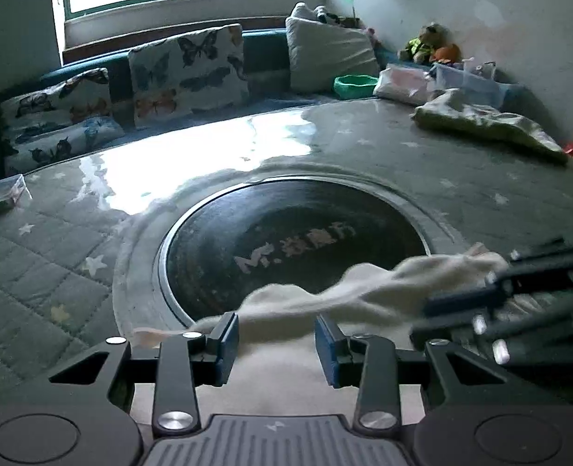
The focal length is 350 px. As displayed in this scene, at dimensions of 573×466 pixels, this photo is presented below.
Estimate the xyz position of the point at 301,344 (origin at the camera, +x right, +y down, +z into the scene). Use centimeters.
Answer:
(0.9, 6.6, 19.7)

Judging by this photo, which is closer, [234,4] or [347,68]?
[347,68]

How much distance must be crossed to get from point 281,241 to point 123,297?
0.471 feet

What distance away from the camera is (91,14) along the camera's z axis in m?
1.736

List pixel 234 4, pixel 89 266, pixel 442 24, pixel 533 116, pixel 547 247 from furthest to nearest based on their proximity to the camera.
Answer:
1. pixel 234 4
2. pixel 442 24
3. pixel 533 116
4. pixel 89 266
5. pixel 547 247

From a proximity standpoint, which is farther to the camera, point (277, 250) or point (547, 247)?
point (277, 250)

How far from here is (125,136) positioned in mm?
1428

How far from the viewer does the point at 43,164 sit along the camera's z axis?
120.7 centimetres

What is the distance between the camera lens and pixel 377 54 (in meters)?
2.034

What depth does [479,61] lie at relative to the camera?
142.8 centimetres

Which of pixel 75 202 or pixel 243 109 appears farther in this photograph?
pixel 243 109

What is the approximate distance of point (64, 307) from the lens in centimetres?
23.3

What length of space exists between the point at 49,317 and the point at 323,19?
2.226 meters

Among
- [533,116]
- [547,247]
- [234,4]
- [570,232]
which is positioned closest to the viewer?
[547,247]

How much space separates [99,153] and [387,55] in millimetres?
2067

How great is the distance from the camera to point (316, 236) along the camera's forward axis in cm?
31.2

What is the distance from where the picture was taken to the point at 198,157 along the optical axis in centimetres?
44.5

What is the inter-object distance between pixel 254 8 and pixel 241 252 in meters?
2.630

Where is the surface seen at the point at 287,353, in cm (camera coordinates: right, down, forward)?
(0.1, 6.9, 19.1)

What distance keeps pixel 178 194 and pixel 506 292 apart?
328 mm

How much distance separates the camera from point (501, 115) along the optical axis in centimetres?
59.2

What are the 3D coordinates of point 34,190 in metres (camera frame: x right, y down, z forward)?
(-0.354, -0.062, 0.392)

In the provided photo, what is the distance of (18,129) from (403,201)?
5.603ft
